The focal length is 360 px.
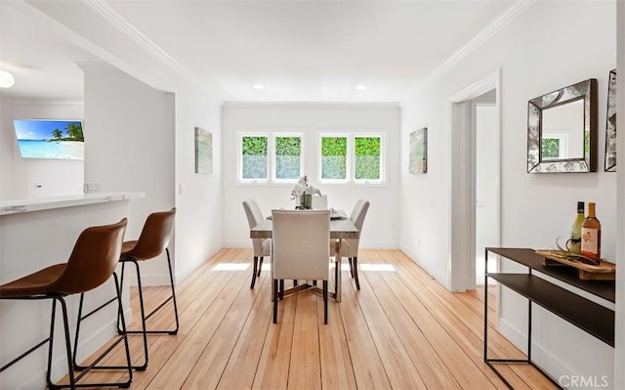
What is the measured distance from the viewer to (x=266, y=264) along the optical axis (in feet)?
17.6

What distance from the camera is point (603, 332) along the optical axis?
1.53 metres

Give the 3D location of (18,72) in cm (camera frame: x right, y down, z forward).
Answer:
(-367, -152, 452)

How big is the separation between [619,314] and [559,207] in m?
1.22

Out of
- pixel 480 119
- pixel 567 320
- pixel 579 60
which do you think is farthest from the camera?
pixel 480 119

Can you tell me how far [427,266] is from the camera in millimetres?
4840

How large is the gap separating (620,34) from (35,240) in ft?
9.13

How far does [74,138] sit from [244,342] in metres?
5.06

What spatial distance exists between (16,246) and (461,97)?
12.5 ft

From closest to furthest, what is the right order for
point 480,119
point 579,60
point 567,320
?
1. point 567,320
2. point 579,60
3. point 480,119

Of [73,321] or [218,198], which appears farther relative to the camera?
[218,198]

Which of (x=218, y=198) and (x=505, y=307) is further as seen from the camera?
(x=218, y=198)

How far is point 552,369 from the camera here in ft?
7.40

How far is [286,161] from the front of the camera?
648cm

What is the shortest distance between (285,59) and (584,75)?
108 inches

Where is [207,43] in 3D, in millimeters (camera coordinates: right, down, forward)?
(-1007, -1452, 3484)

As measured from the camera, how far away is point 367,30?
315 cm

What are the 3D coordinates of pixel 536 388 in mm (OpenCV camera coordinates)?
(1307, 1128, 2119)

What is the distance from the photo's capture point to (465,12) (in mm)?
2781

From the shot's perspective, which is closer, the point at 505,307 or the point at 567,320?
the point at 567,320

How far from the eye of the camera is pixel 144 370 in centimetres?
230

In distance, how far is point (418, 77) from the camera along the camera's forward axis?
4691 mm

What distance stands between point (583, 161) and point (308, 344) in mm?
2117
